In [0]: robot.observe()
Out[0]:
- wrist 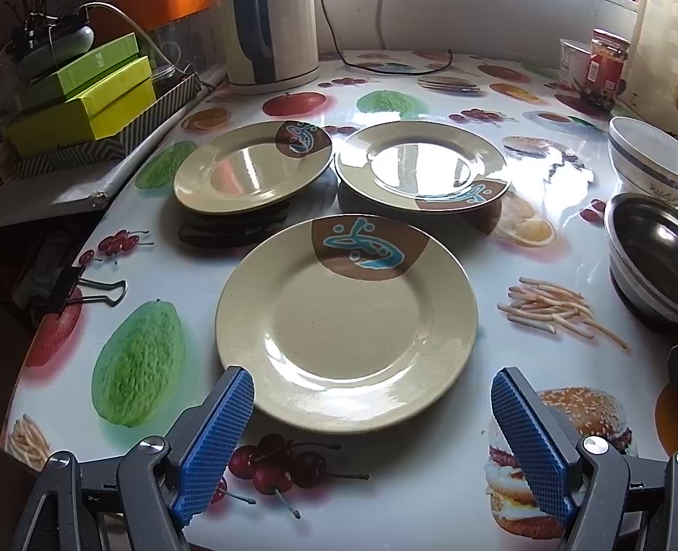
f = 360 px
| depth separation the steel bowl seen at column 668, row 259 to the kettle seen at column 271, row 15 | 180mm. |
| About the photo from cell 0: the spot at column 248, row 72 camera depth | 442mm. |
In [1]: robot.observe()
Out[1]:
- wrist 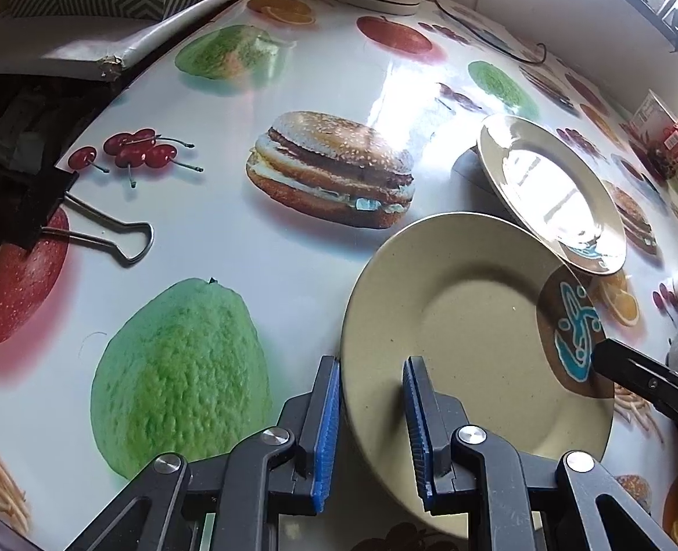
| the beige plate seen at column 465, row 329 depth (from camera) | 143mm. |
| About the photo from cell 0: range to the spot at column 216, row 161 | 322mm. |
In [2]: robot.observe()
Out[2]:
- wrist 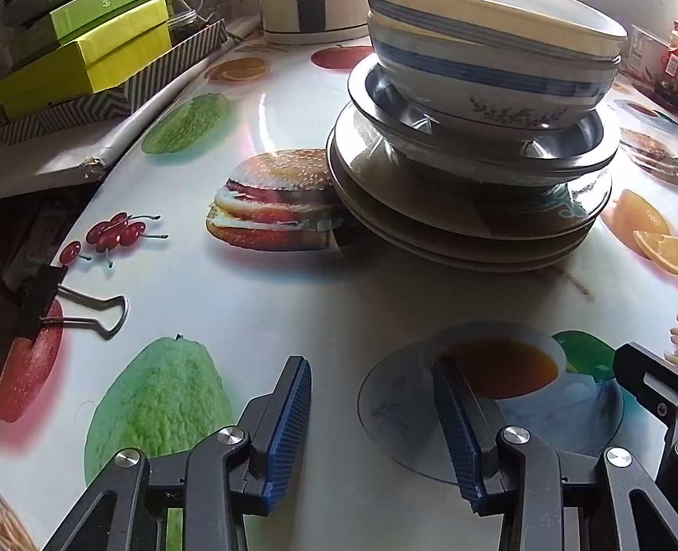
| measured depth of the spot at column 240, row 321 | 146mm. |
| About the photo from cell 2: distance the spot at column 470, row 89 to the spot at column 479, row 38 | 19mm. |
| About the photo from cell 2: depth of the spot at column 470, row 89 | 99mm. |
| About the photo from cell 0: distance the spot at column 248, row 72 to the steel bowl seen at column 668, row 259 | 547mm. |
